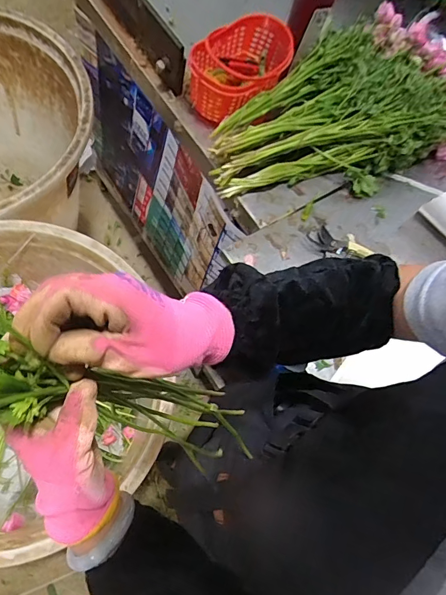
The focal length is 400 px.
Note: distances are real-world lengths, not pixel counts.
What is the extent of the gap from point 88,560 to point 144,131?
1.125 m

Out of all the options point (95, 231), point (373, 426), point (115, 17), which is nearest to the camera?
point (373, 426)

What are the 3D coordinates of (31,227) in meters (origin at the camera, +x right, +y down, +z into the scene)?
(-0.466, -0.164, 0.930)

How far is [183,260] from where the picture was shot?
1.218m

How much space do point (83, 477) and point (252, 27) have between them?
930 millimetres

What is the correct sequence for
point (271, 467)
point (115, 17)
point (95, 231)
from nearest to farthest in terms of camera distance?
point (271, 467) < point (115, 17) < point (95, 231)

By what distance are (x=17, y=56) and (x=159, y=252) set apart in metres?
0.776

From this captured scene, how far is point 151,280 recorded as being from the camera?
1565mm

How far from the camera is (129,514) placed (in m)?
0.288

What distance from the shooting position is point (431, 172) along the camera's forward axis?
954mm

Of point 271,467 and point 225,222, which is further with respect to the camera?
point 225,222

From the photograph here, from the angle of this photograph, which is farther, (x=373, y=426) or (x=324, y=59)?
(x=324, y=59)

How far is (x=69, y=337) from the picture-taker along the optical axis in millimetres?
226

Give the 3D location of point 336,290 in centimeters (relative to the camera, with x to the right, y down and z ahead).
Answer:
(8.9, -0.2, 35.8)

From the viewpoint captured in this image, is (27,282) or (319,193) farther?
(27,282)

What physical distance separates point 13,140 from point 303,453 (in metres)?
1.642

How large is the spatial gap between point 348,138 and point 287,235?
21.7cm

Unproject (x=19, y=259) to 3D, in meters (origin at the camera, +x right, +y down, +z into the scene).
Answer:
(-0.534, -0.096, 0.990)

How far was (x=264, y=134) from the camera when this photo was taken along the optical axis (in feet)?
2.682

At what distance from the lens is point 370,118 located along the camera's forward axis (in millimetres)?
855

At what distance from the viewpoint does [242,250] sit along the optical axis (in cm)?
76.4

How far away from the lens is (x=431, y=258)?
33.51 inches

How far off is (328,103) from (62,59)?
0.850 meters
